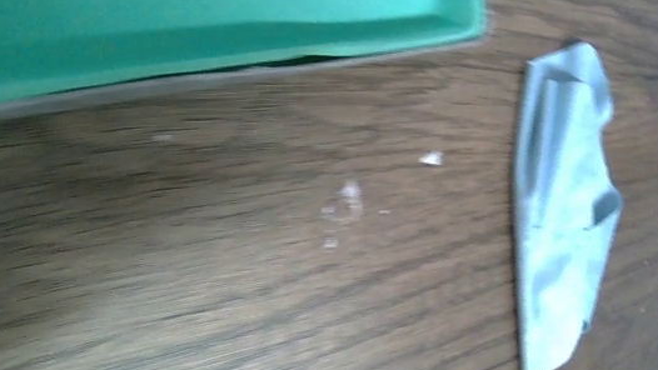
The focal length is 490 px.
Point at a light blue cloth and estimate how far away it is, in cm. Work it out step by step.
Pixel: (569, 205)
Opposite edges: (563, 49), (572, 354)
Apparent size = √((572 − 563)² + (354 − 49)²) = 305 px
Real size ≈ 14.4 cm
Distance from the camera = focal length × real size / apparent size = 490 × 14.4 / 305 = 23.1 cm
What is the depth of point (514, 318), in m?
0.218
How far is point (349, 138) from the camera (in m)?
0.159
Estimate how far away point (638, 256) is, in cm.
27.3
